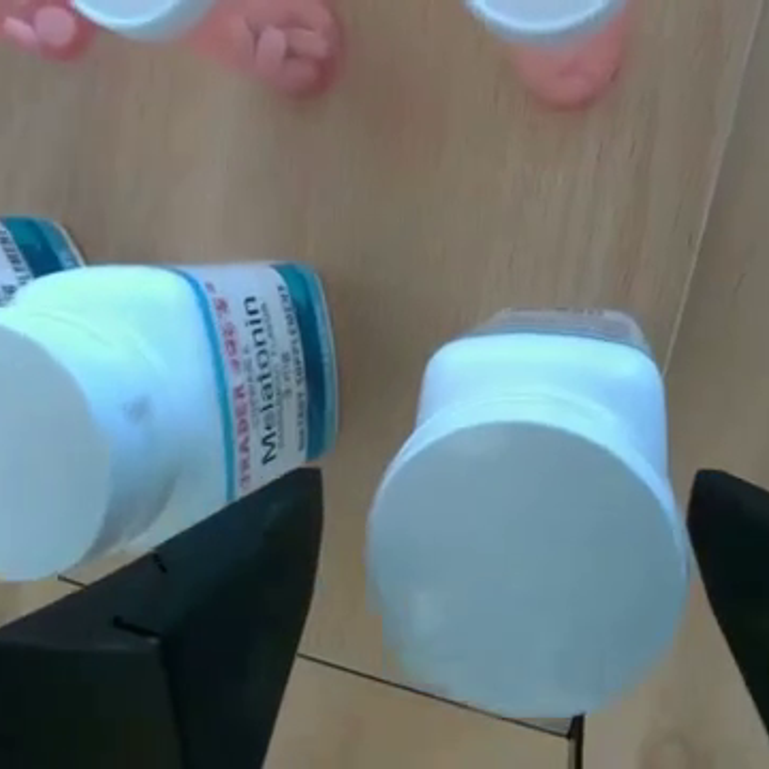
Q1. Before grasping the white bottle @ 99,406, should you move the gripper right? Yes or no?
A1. No.

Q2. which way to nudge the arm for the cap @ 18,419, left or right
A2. Left, I think.

